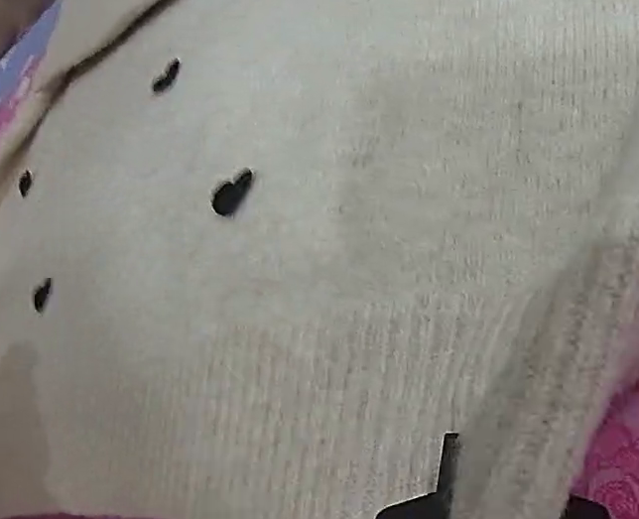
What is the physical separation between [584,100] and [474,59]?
4.3 cm

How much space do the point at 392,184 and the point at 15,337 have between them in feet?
0.84

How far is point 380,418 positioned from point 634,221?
8.1cm

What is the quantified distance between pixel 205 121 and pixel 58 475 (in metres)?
0.17

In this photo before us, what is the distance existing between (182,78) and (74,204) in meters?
0.09

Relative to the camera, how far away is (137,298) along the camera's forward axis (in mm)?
243

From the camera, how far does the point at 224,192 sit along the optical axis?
0.756 ft

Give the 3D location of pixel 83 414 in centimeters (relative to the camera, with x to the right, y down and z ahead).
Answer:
(-10.4, 6.2, 24.6)

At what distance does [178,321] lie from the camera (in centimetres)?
21.8

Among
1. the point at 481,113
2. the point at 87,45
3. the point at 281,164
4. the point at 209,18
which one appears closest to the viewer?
the point at 481,113

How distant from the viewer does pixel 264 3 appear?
282 mm

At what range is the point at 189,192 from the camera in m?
0.25

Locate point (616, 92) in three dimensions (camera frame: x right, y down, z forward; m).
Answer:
(0.073, -0.044, 0.140)

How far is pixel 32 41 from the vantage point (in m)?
0.69

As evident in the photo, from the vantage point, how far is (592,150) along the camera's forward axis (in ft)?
0.46

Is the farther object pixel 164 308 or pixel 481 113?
pixel 164 308

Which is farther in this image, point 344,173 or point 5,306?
point 5,306

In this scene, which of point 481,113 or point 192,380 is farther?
point 192,380

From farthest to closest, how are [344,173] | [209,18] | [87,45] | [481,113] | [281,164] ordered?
1. [87,45]
2. [209,18]
3. [281,164]
4. [344,173]
5. [481,113]

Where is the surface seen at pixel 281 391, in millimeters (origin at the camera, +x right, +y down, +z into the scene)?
(-12, 37, 174)

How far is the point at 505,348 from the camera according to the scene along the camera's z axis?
133mm

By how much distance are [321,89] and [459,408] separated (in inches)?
5.19

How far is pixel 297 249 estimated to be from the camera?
0.19 metres
